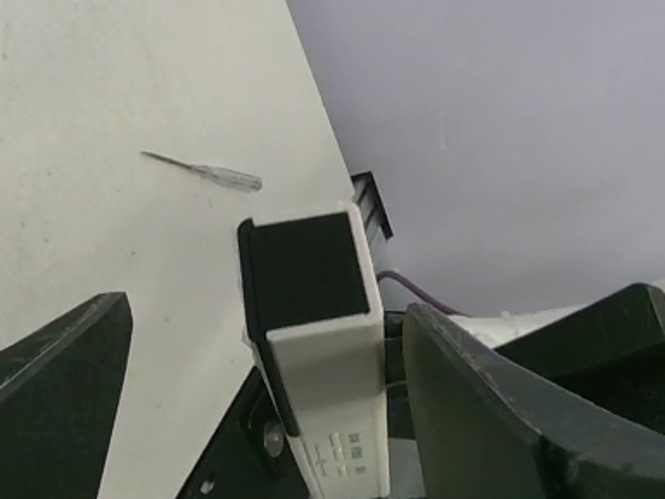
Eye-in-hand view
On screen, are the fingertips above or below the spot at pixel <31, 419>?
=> above
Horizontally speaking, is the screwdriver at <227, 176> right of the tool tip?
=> nope
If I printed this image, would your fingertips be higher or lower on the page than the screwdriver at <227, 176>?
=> lower
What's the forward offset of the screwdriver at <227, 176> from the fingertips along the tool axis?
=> 307 millimetres
